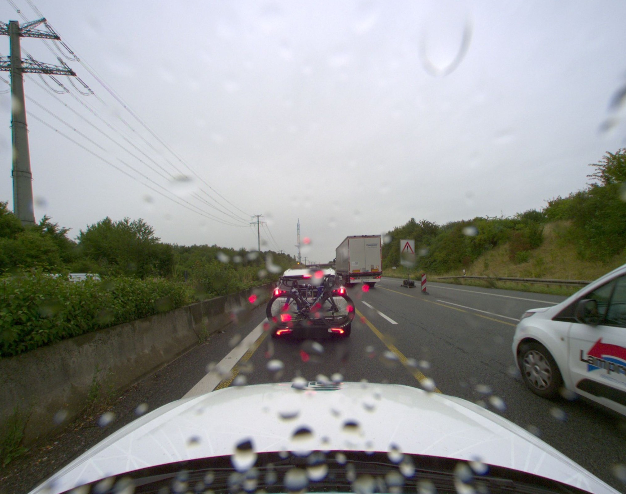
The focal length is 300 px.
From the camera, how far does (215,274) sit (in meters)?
9.02

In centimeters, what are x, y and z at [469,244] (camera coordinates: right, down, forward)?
(1955, -20, 3767)

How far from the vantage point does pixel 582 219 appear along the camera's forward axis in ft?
76.3

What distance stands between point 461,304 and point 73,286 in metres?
12.5

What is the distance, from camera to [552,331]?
325 cm

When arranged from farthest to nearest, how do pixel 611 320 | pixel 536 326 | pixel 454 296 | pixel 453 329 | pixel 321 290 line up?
1. pixel 454 296
2. pixel 453 329
3. pixel 321 290
4. pixel 536 326
5. pixel 611 320

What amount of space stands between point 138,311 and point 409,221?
67798 mm

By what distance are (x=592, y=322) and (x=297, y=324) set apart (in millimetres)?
4084

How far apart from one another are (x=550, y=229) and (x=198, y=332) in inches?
1381

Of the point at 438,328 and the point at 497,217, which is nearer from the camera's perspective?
the point at 438,328

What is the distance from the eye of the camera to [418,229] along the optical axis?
190ft

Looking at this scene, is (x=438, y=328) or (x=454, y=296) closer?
(x=438, y=328)

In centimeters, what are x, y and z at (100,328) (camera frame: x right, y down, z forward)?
(-269, 102, 373)

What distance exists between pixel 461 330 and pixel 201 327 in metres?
6.04

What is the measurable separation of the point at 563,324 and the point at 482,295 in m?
14.0

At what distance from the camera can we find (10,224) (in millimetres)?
30886

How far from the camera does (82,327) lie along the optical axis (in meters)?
3.44

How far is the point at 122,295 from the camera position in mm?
4330

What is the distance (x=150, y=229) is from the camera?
42738 mm

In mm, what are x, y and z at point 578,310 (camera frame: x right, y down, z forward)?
(2766, 662, 3096)

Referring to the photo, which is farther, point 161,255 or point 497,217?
point 161,255

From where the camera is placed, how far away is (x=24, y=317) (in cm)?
276

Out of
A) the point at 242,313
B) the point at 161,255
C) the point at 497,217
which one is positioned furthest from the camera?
the point at 161,255
